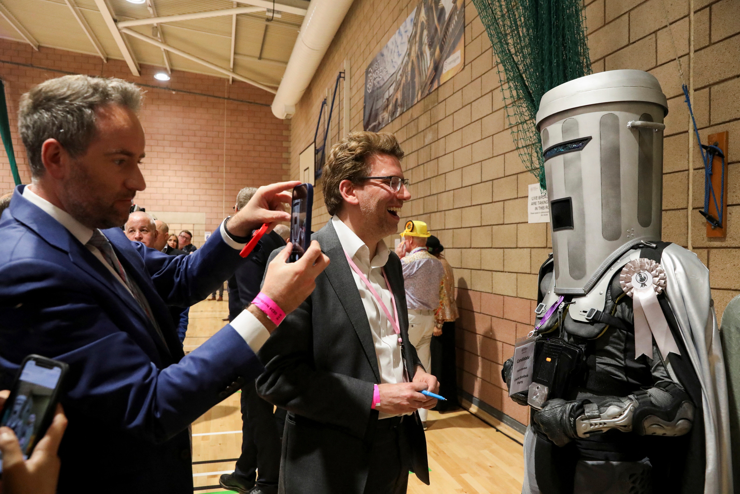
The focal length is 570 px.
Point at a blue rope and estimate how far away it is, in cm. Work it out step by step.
Position in the image: (707, 169)
Endpoints: (684, 83), (721, 227)
Size in pixels = √((721 − 684)² + (227 − 83)²) = 149 px
Real size ≈ 51.6 cm
Depth = focal length × real size / size in pixels = 570 × 51.6 / 149 = 197.4 cm
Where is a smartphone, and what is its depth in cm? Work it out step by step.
Position in the image: (300, 220)
Endpoints: (297, 260), (304, 184)
Size in pixels = √((304 − 297)² + (260 − 184)²) = 76 px
Real size ≈ 15.4 cm
Depth = focal length × real size / size in pixels = 570 × 15.4 / 76 = 115.5 cm
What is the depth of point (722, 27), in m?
2.017
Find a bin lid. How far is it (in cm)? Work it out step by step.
Position in the image: (602, 91)
Endpoints: (539, 101), (659, 83)
Size in pixels = √((659 − 539)² + (101 − 83)²) = 121 px
Real size ≈ 32.3 cm
Depth = focal length × real size / size in pixels = 570 × 32.3 / 121 = 152.2 cm
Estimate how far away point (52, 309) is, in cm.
94.2
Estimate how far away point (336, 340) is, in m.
1.410
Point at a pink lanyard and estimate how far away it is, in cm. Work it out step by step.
Position in the image: (378, 298)
Endpoints: (345, 250), (402, 342)
Size in pixels = √((402 − 345)² + (342 − 250)²) = 108 px
Real size ≈ 29.4 cm
Depth = focal length × real size / size in pixels = 570 × 29.4 / 108 = 155.2 cm
